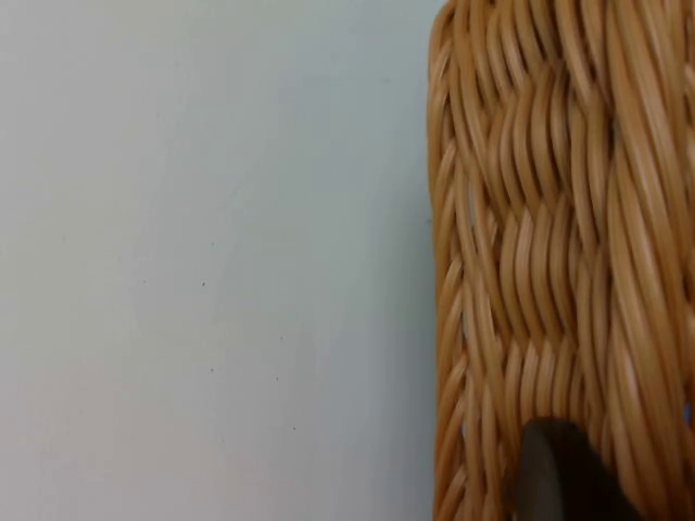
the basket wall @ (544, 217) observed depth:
5.1 inches
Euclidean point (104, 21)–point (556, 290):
7.3 inches
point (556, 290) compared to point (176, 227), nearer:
Point (556, 290)
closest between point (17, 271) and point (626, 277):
Point (626, 277)
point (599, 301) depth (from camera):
4.4 inches
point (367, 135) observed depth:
12.0 inches
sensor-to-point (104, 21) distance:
9.1 inches
